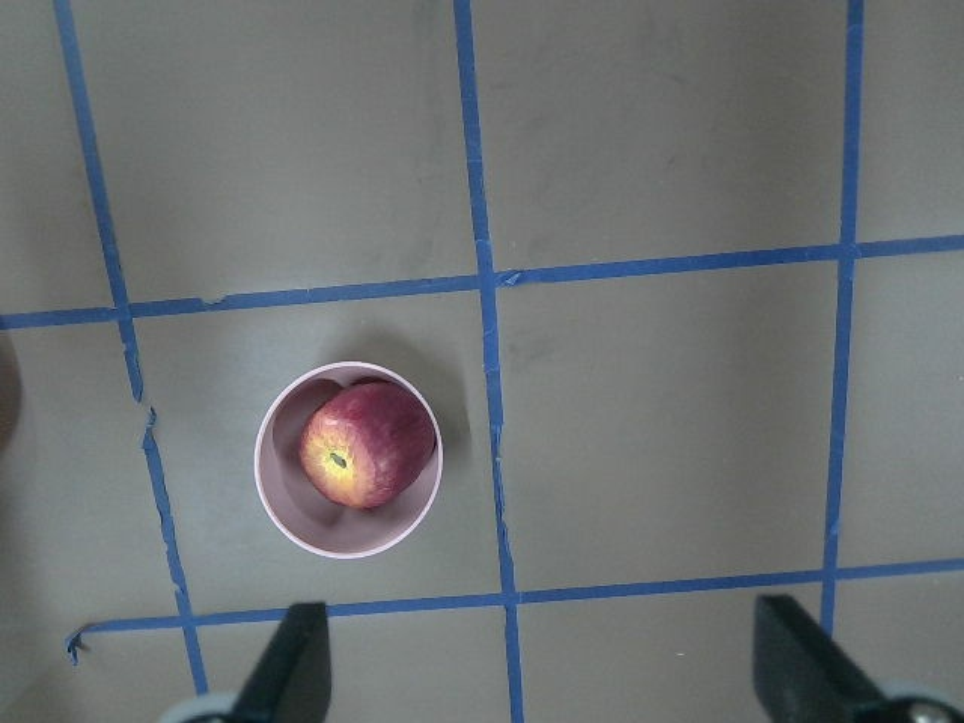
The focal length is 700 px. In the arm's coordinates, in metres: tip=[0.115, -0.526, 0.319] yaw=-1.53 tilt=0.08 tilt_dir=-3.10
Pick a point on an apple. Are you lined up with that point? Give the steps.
Apple: at (366, 445)
Going straight down, the gripper lands at: (505, 360)
Error right in the image: about -0.087 m
Error up in the image: about -0.040 m
Image right, in the arm's axes = (cos(yaw), sin(yaw)) = (cos(-1.53), sin(-1.53)) = (0.041, -0.999)
Image up, in the arm's axes = (-sin(yaw), cos(yaw)) = (0.999, 0.041)
Move = error right * image right + error up * image up = -0.087 * (0.041, -0.999) + (-0.040) * (0.999, 0.041) = (-0.044, 0.085) m
Goal = tip + move = (0.115, -0.526) + (-0.044, 0.085) = (0.071, -0.441) m
Distance to move = sqrt((-0.044)^2 + 0.085^2) = 0.096 m
Lined up (within 0.02 m)? 0.096 >= 0.02, so no
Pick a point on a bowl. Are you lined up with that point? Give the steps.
Bowl: at (326, 527)
Going straight down, the gripper lands at: (505, 360)
Error right in the image: about -0.124 m
Error up in the image: about -0.108 m
Image right, in the arm's axes = (cos(yaw), sin(yaw)) = (cos(-1.53), sin(-1.53)) = (0.041, -0.999)
Image up, in the arm's axes = (-sin(yaw), cos(yaw)) = (0.999, 0.041)
Move = error right * image right + error up * image up = -0.124 * (0.041, -0.999) + (-0.108) * (0.999, 0.041) = (-0.113, 0.119) m
Goal = tip + move = (0.115, -0.526) + (-0.113, 0.119) = (0.002, -0.407) m
Distance to move = sqrt((-0.113)^2 + 0.119^2) = 0.164 m
Lined up (within 0.02 m)? 0.164 >= 0.02, so no
